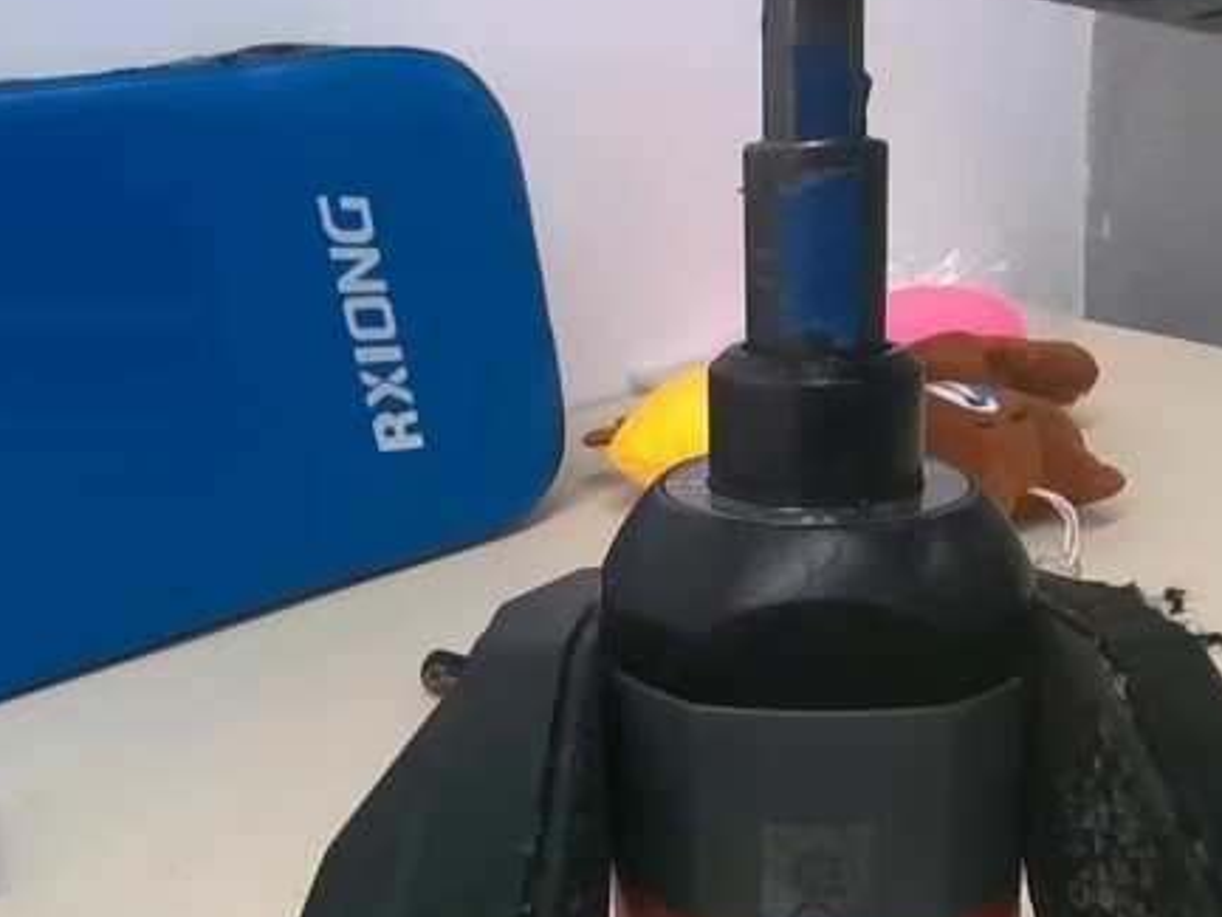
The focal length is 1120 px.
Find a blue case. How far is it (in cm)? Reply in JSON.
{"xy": [182, 348], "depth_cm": 38.1}
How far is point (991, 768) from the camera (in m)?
0.083
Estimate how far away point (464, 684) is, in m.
0.079
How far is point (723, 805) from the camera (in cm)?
8.1
